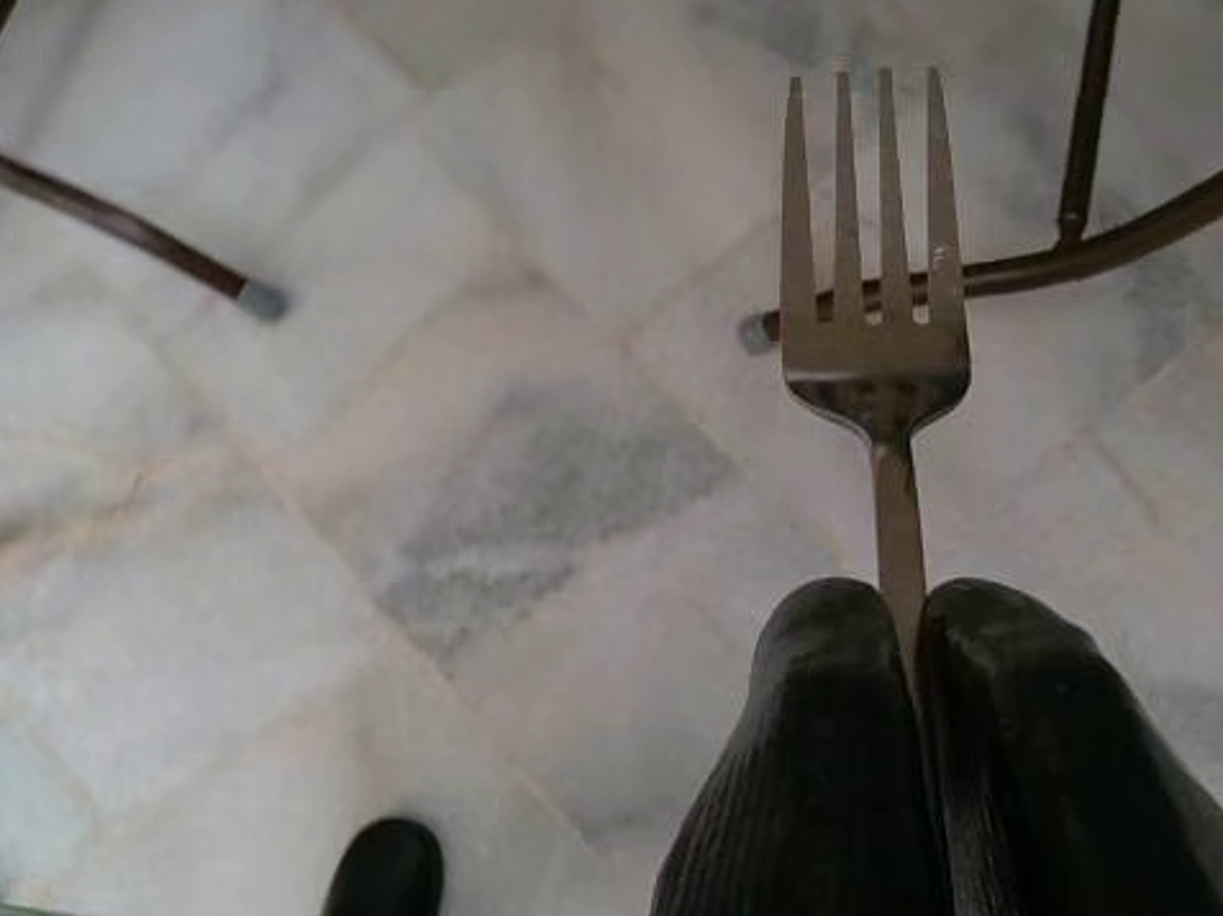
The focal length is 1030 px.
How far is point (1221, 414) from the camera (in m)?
0.710
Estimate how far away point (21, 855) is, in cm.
67.0
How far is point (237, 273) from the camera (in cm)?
74.6
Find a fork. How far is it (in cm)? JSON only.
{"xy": [883, 370], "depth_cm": 12.5}
